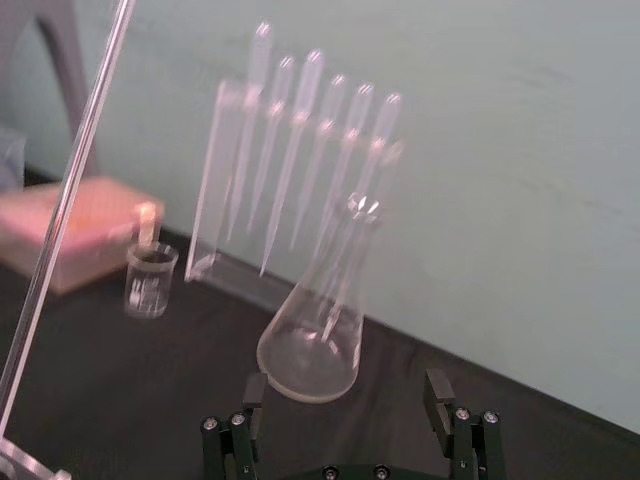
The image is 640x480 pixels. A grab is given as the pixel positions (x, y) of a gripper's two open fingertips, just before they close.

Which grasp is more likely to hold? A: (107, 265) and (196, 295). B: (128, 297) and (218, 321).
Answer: A

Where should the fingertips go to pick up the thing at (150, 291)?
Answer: [[111, 280], [185, 285]]

